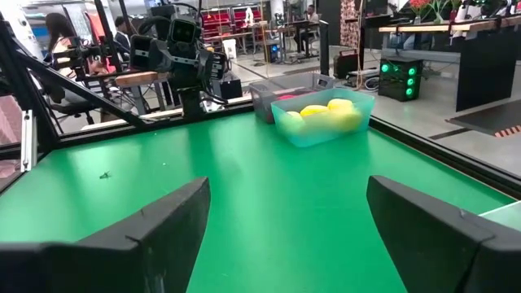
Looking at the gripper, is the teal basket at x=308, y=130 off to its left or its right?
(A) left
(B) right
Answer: (B) right
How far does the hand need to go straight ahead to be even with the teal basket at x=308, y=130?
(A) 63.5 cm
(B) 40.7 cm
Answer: (B) 40.7 cm
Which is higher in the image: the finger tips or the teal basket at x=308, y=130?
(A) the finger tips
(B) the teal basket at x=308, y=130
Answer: (B) the teal basket at x=308, y=130
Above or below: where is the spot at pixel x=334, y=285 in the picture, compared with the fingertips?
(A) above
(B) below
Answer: (B) below
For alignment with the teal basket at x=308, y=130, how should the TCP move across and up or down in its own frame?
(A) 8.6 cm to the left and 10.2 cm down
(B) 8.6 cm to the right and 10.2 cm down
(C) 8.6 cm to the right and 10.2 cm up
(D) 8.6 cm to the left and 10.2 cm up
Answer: (B) 8.6 cm to the right and 10.2 cm down
